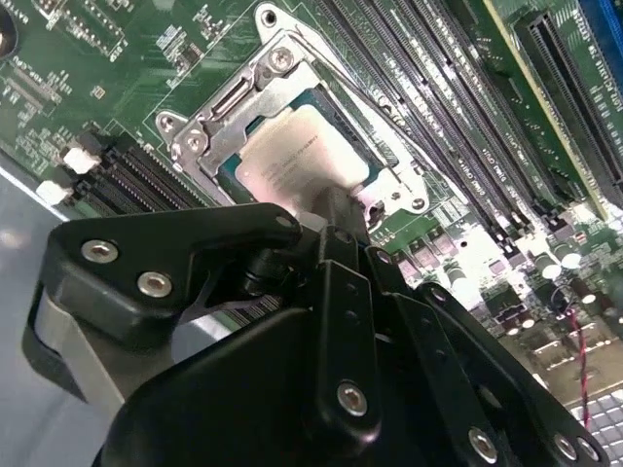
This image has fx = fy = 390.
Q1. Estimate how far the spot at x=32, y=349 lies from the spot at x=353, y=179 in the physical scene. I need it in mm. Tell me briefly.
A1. roughly 118 millimeters

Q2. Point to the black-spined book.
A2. I don't see the black-spined book anywhere in the frame.

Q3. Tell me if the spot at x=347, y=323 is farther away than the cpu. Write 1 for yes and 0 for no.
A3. 0

